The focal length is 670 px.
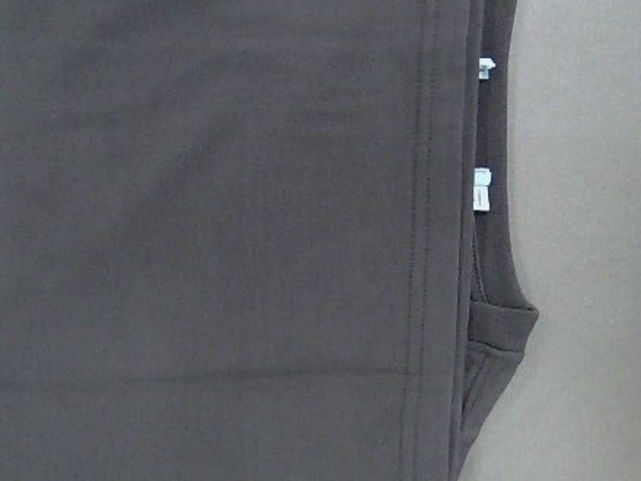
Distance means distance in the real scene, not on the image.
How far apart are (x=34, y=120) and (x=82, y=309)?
3.75 inches

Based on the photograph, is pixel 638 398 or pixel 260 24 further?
pixel 260 24

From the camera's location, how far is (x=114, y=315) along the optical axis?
312mm

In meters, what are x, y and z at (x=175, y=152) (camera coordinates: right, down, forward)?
(-0.068, -0.042, 0.316)

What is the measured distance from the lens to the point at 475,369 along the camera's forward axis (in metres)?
0.30

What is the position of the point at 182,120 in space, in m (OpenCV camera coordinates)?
(-0.065, -0.057, 0.317)

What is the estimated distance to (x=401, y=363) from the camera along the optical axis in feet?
0.98

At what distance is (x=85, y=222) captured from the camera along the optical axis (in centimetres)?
31.7

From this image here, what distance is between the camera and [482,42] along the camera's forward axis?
0.31 m

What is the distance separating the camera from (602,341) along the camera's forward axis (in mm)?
296

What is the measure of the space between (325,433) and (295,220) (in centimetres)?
9.7

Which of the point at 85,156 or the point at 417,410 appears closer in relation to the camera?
the point at 417,410

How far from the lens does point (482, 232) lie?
303 millimetres

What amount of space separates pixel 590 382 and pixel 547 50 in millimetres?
147

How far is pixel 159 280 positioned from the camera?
1.024 ft

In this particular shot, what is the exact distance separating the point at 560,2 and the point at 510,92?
45mm

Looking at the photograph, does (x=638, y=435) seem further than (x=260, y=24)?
No

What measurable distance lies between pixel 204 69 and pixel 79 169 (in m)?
0.08

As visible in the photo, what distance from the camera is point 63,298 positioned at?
0.32 meters

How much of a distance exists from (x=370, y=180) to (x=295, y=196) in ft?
0.12

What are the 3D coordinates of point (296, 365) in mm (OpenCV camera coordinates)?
(-11, 57, 304)
